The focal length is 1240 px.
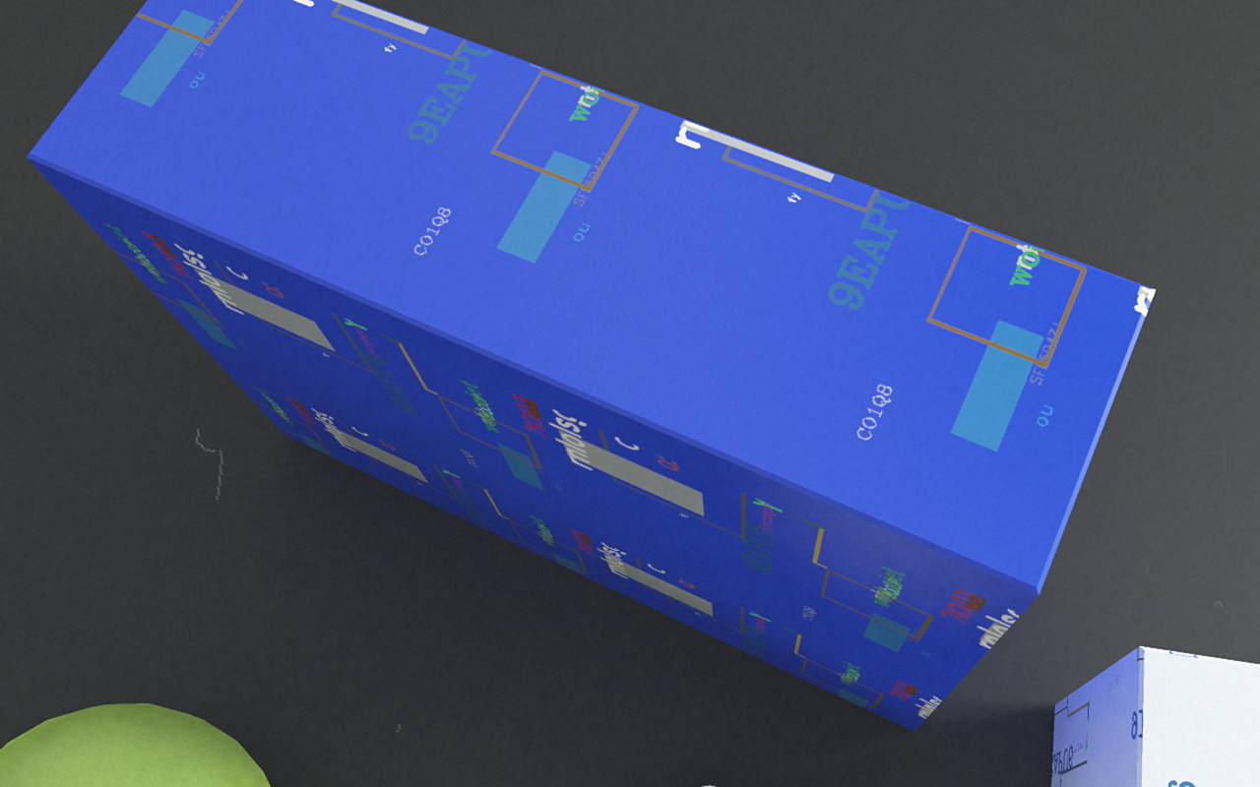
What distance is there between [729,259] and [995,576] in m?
0.071

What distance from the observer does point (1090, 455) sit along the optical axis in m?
0.201

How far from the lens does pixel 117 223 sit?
0.836ft

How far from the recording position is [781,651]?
1.053ft

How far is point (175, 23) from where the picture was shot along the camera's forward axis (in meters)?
0.252

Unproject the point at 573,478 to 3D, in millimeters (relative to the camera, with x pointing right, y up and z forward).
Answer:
(-12, -18, 264)

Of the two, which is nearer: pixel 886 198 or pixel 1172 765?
pixel 886 198

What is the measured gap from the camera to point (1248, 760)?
0.250m

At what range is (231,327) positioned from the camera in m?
0.288

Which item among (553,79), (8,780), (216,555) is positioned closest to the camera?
(553,79)

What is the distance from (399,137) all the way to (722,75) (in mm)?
208

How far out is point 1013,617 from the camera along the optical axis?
0.209 m

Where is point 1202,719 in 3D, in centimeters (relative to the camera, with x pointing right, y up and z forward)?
(11.7, -6.7, 25.4)

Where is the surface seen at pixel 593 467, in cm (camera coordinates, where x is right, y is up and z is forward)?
(-0.7, -1.5, 24.9)

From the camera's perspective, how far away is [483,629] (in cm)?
35.3

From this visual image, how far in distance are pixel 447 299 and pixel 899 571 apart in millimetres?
93

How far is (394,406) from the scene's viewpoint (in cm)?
28.3

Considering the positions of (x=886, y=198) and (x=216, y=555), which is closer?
(x=886, y=198)

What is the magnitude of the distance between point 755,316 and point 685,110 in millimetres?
217

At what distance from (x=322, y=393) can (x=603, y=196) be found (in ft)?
0.367

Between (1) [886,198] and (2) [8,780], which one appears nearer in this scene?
(1) [886,198]

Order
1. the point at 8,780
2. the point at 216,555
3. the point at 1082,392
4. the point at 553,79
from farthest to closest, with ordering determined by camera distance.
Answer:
the point at 216,555
the point at 8,780
the point at 553,79
the point at 1082,392

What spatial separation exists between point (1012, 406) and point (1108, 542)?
0.165m
